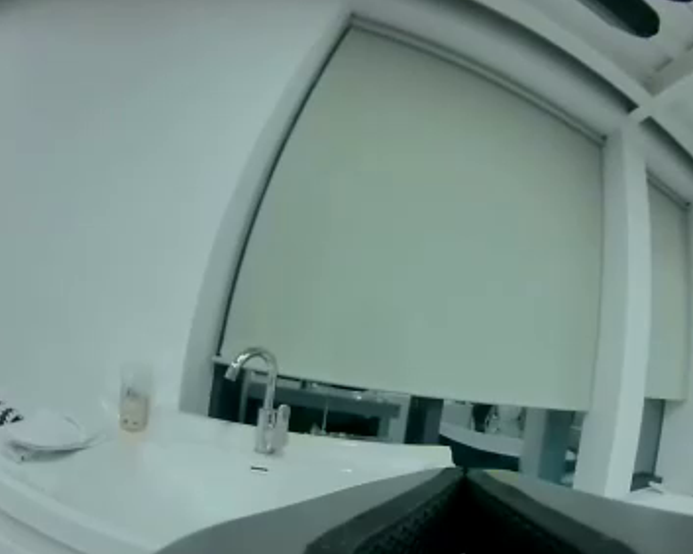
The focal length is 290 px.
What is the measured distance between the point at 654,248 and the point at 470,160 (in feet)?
4.522

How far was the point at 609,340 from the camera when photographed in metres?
0.939

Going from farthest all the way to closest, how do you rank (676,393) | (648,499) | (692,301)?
(692,301) → (676,393) → (648,499)

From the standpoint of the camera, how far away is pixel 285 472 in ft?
1.995

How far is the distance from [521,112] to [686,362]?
1.924 m

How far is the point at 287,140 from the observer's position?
1.130 m

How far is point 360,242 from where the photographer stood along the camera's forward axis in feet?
3.458

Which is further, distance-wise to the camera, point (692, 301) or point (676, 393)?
point (692, 301)

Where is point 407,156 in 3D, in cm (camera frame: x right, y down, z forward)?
(21.4, -47.7, 113.5)

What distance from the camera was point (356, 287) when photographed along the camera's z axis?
1020mm

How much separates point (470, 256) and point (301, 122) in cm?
82.4

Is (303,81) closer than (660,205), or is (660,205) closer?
(303,81)

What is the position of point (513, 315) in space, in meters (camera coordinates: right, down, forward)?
(0.639, 0.138, 1.019)

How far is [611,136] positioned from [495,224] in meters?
1.078

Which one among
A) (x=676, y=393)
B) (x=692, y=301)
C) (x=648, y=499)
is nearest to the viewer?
(x=648, y=499)

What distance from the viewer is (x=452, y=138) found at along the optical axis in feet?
3.838

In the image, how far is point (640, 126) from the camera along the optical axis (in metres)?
1.133

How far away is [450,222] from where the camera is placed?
1.084 meters

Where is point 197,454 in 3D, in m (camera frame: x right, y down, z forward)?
(-0.361, 0.374, 0.611)

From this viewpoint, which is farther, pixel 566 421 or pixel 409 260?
pixel 566 421

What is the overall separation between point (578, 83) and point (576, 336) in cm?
133.3

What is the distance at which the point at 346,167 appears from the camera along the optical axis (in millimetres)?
1114

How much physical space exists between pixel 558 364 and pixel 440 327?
57.2 centimetres
